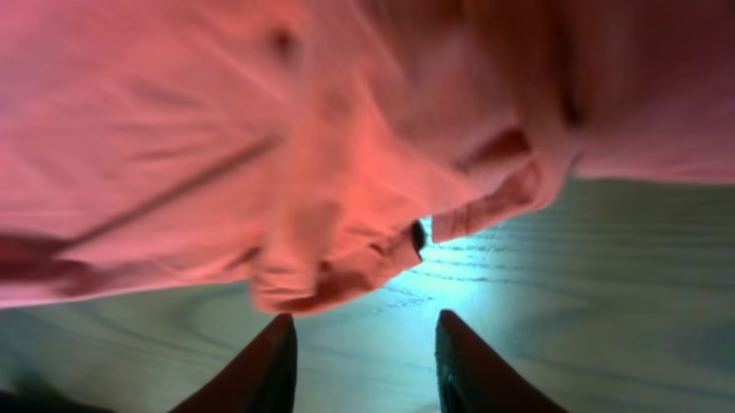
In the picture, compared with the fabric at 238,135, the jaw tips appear lower.
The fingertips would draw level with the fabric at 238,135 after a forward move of 11 centimetres.
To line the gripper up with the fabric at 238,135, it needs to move 6 centimetres to the left.
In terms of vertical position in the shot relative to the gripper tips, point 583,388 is further down.
